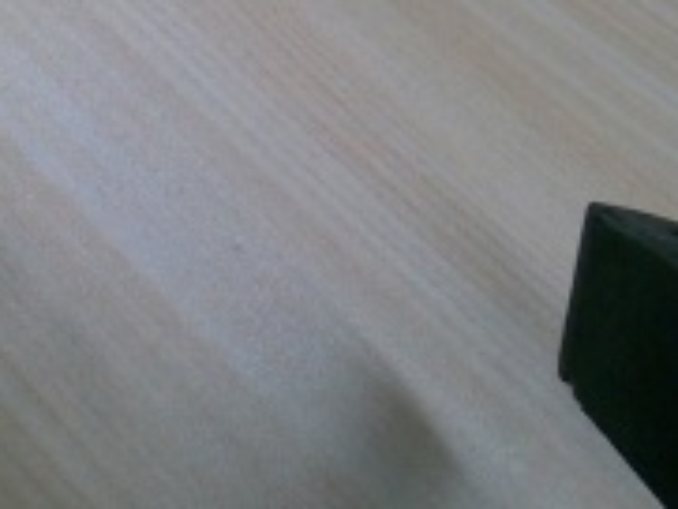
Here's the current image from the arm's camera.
Prompt: I'm checking: the spot at 631,432 further than 0.2 meters from the camera?
Response: nope

Prompt: Determine whether the spot at 121,211 is located at a distance greater than 0.18 meters from the camera.
Response: nope

Prompt: Which is further off, the spot at 35,87 or the spot at 552,189?
Response: spot at 552,189

Prompt: Could you check if the spot at 616,271 is closer to the camera than 0.07 meters?
Response: nope

Prompt: Range to the spot at 290,151, in meters?
Response: 0.137

Prompt: How far from the camera would you say the spot at 503,80 is, in meters?
Response: 0.156

